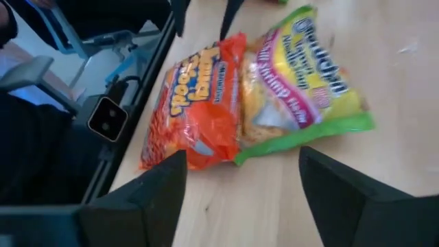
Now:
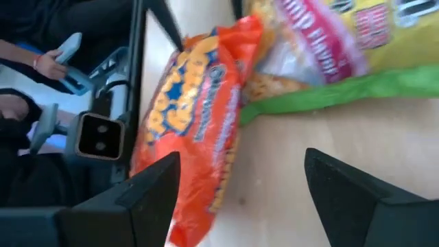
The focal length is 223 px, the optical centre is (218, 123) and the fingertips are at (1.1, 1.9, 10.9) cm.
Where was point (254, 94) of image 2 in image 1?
[250, 140]
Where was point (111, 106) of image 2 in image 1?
[123, 96]
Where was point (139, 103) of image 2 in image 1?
[146, 102]
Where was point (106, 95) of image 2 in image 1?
[122, 86]
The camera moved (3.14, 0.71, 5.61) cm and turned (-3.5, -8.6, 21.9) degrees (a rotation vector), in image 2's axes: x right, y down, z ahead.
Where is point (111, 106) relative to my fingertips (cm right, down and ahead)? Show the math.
Match in image 1: (123, 96)
Lens distortion: small
Without the rotation = (123, 96) rotated by (3.5, 8.6, -21.9) degrees = (154, 114)
Disparity in x = 154 − 111 = 43 px
Pixels from centre = 154 − 218 = -64 px
Depth = (focal length × move right − pixels from centre × move ahead) / disparity = (223 × 3.14 − (-64) × 5.61) / 43 = (700.22 − (-359.04)) / 43 = 1059.26 / 43 = 24.6 cm
Right of the camera ≈ -12.0 cm
Down from the camera ≈ -2.0 cm
From the fingertips = (right, down, depth) − fingertips = (-12.0, -2.0, 24.6) − (1.1, 1.9, 10.9) = (-13.1, -3.9, 13.7) cm
Between the fingers? no
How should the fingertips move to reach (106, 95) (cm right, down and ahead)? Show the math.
Match in image 1: (122, 86)
Lens distortion: small
Without the rotation = (122, 86) rotated by (3.5, 8.6, -21.9) degrees = (149, 105)
Disparity in x = 149 − 106 = 43 px
Pixels from centre = 149 − 218 = -69 px
Depth = (focal length × move right − pixels from centre × move ahead) / disparity = (223 × 3.14 − (-69) × 5.61) / 43 = (700.22 − (-387.09)) / 43 = 1087.31 / 43 = 25.3 cm
Right of the camera = (x − centre x) × depth / focal length = (106 − 218) × 25.3 / 223 = -12.7 cm
Down from the camera = (y − centre y) × depth / focal length = (95 − 123) × 25.3 / 223 = -3.2 cm
From the fingertips = (right, down, depth) − fingertips = (-12.7, -3.2, 25.3) − (1.1, 1.9, 10.9) = (-13.8, -5.1, 14.4) cm
Between the fingers? no
